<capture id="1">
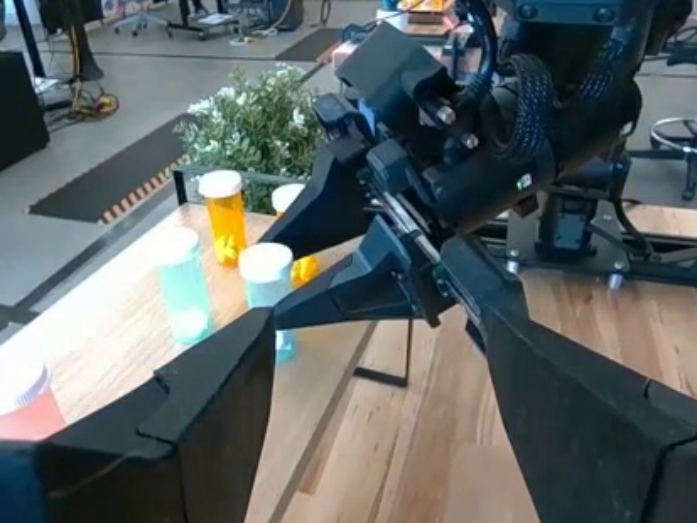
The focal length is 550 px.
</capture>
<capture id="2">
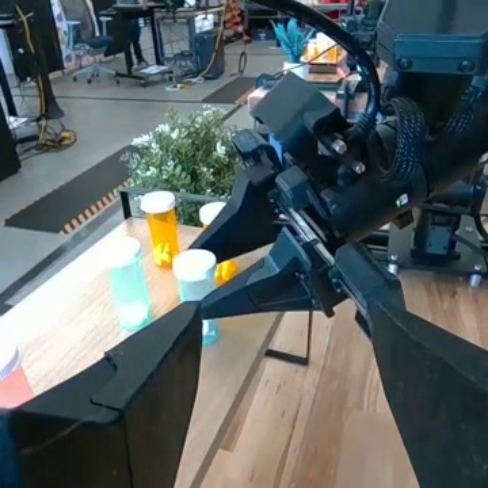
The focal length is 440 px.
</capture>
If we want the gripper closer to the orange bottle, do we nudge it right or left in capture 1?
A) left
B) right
A

